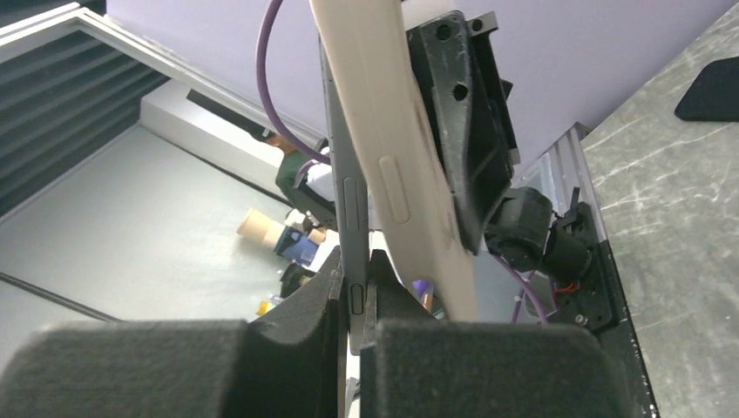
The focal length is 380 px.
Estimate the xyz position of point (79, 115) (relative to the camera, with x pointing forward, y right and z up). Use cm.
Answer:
(282.4, -224.0, 69.4)

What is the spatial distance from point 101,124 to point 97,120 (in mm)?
40

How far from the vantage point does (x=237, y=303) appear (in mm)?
2729

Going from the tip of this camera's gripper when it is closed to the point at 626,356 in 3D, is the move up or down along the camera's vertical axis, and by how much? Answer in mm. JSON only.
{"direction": "down", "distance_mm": 133}

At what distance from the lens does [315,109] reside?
0.76 m

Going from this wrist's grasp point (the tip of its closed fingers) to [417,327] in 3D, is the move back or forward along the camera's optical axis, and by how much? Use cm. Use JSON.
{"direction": "back", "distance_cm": 11.6}

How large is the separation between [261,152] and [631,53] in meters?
3.08

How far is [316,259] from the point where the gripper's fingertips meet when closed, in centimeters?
290.9

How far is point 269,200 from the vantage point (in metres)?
3.40

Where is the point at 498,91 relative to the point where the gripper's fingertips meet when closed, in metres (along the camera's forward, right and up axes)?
(0.069, 0.077, 0.086)

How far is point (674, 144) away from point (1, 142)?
10.700ft

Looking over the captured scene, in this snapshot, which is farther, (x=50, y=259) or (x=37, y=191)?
(x=37, y=191)

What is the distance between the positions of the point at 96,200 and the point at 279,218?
1354 millimetres

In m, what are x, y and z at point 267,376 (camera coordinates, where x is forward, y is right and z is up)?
(0.038, -0.011, -0.017)

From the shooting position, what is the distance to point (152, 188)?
3.03m

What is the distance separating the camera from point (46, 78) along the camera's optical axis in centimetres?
247.3

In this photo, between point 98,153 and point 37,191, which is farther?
point 98,153

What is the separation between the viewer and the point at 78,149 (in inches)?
113.45

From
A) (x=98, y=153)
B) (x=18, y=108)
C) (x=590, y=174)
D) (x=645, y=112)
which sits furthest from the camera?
(x=98, y=153)

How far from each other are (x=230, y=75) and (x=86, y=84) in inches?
108.82

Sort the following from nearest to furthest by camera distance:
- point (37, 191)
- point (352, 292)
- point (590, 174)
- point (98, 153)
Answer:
point (352, 292)
point (590, 174)
point (37, 191)
point (98, 153)

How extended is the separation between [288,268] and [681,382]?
270.5 centimetres

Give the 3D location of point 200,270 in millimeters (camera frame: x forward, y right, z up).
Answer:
(2785, -1298, -468)

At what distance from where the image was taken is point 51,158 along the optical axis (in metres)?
2.68

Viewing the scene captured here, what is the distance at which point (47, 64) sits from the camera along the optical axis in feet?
7.94

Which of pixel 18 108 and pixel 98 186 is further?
pixel 98 186

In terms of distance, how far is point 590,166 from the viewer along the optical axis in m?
0.59
